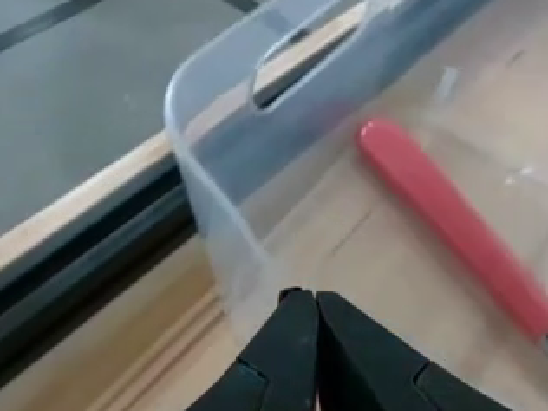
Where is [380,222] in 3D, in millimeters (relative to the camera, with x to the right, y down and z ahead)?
(36, 6, 191)

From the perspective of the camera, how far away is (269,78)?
20.5cm

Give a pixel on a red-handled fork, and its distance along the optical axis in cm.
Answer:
(482, 257), 17.9 cm

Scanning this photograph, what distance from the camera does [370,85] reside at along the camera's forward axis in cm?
22.8

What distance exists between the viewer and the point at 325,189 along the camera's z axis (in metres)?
0.198

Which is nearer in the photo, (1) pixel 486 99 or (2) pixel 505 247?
(2) pixel 505 247

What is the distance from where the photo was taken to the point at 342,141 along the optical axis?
212 millimetres

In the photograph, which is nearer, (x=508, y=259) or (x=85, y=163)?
(x=508, y=259)

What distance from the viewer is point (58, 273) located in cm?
16.0

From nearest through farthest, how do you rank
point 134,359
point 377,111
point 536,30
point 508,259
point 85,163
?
point 134,359 → point 508,259 → point 377,111 → point 536,30 → point 85,163

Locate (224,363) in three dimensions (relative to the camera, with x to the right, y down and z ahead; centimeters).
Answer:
(-1.4, 4.5, 16.0)

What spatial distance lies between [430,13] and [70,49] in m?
1.489

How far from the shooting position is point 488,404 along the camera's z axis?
2.46 inches

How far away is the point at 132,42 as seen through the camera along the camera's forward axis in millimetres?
1584

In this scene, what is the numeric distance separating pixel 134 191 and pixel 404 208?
0.091 m

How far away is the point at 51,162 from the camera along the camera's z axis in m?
1.301

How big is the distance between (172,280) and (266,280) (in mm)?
30

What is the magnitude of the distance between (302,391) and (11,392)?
11.8 centimetres
